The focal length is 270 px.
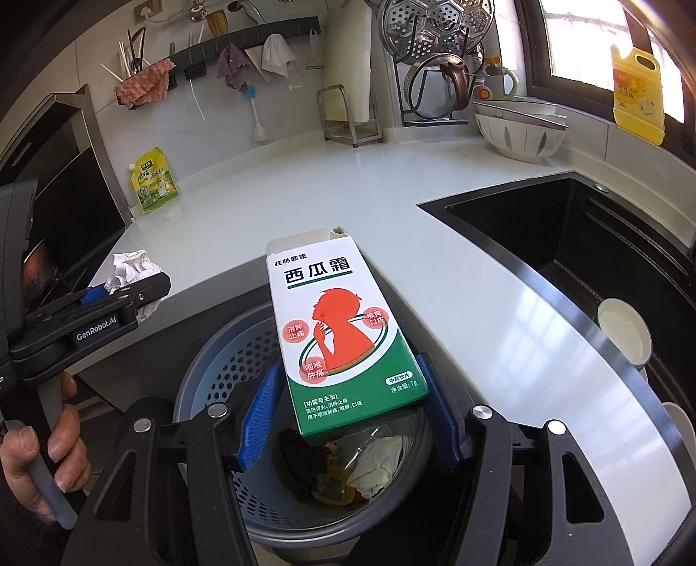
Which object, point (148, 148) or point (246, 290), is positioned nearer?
point (246, 290)

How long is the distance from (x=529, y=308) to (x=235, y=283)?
0.279 m

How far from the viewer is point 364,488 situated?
0.311 metres

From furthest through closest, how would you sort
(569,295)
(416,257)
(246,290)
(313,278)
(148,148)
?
1. (148,148)
2. (569,295)
3. (246,290)
4. (416,257)
5. (313,278)

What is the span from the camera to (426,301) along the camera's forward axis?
7.31 inches

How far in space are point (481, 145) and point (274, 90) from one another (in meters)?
0.580

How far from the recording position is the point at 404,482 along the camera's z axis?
0.156 meters

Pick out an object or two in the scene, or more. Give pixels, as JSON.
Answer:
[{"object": "black sink", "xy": [579, 261]}]

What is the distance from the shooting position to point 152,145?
52.2 centimetres

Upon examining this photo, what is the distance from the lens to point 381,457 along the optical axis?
0.332 metres

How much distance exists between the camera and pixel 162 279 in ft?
0.541

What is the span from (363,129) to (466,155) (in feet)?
0.921

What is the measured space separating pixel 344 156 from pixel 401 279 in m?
0.432

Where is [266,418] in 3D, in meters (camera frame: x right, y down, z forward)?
(-0.031, 0.044, 0.087)

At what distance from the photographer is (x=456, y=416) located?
74 mm

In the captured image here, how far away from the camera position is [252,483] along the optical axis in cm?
26.1

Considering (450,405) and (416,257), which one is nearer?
(450,405)

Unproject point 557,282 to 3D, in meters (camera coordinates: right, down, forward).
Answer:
(0.416, -0.029, 0.417)
